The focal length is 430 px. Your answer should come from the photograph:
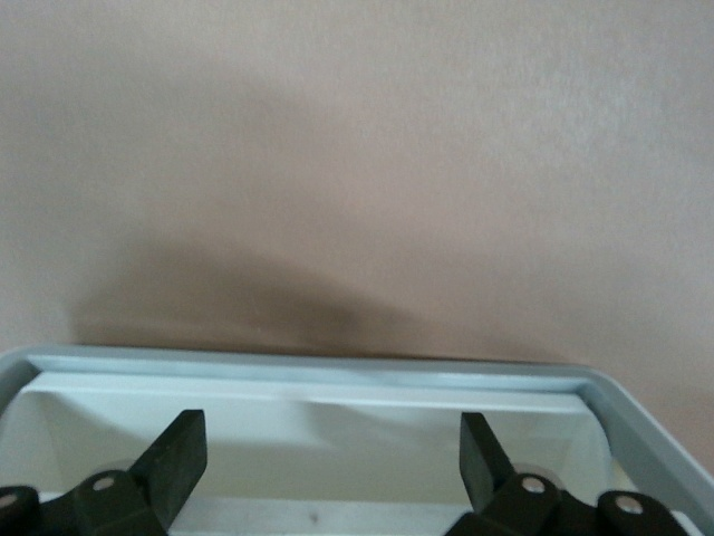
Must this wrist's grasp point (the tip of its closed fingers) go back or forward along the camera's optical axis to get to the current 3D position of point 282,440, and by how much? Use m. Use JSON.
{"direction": "forward", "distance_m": 0.034}

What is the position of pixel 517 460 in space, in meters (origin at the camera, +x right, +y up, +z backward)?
(0.074, -0.089, -0.203)

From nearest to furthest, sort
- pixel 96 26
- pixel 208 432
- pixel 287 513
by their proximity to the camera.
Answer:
pixel 287 513 < pixel 96 26 < pixel 208 432

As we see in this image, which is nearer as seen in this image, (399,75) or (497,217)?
(399,75)

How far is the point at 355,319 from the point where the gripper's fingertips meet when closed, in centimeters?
5.8

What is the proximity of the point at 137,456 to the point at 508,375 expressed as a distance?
0.178 meters

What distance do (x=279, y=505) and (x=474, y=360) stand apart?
0.121 meters

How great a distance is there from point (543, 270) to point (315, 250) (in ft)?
0.341

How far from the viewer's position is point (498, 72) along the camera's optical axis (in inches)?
6.52

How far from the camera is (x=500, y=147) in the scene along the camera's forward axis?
0.176 m

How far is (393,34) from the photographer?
0.161 meters

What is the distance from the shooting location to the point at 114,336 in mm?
211

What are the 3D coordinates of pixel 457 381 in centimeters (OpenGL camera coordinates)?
(4.5, -5.1, -20.1)

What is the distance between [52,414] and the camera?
0.190m

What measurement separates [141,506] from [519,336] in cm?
17.1

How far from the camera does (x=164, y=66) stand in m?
0.166

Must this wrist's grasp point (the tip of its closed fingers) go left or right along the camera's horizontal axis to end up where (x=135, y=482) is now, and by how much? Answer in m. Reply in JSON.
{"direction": "left", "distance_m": 0.047}

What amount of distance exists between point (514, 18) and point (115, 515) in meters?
0.195

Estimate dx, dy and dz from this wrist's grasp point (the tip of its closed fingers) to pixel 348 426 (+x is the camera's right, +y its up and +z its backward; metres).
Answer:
(0.005, -0.006, -0.030)

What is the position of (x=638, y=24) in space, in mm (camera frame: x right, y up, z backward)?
(103, 92, -159)

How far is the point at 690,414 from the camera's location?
8.78 inches

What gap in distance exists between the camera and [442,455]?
201 mm

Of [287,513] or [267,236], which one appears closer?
[287,513]

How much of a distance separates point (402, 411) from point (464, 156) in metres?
0.112

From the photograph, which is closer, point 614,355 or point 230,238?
point 230,238

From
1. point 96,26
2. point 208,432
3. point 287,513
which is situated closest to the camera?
point 287,513

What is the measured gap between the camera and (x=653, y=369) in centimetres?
21.4
